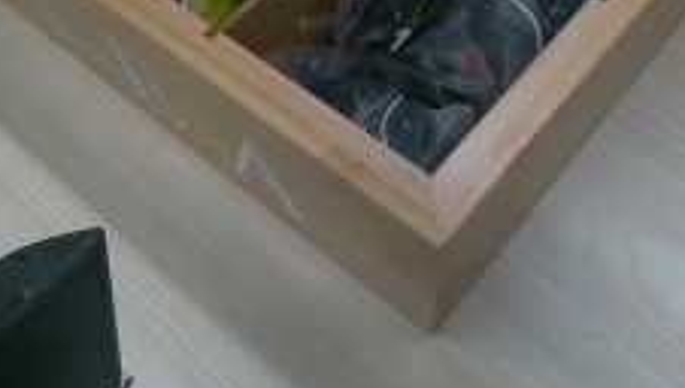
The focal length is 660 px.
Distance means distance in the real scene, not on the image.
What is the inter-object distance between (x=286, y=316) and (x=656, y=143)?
5.52 inches

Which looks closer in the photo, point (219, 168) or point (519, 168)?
point (519, 168)

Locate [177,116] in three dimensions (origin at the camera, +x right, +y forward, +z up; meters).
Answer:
(-0.053, 0.216, 0.025)

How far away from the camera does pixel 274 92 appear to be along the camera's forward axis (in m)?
0.16

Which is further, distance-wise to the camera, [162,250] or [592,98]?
[162,250]

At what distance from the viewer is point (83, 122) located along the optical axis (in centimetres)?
25.1

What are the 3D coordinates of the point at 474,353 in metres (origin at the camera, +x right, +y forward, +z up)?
(0.041, 0.199, -0.049)

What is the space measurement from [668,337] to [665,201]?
0.153 ft

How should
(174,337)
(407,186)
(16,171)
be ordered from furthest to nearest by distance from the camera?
(16,171) → (174,337) → (407,186)

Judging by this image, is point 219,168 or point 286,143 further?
point 219,168

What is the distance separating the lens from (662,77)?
0.24 m

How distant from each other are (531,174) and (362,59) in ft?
0.19

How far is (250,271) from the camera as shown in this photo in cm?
21.8

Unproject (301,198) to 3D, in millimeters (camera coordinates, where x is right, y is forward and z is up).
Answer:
(-11, 186, -1)

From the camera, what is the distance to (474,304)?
0.21 meters

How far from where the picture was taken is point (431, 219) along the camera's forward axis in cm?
14.0

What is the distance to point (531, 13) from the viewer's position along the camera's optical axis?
17.2 centimetres

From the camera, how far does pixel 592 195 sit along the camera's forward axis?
0.22 meters

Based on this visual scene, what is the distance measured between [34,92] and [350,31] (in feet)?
0.47

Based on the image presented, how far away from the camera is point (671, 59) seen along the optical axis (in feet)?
0.79

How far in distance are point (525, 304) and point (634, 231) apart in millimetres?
45

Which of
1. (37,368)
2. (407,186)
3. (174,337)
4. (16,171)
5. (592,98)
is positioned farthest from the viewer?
(16,171)

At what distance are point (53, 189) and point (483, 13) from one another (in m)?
0.16
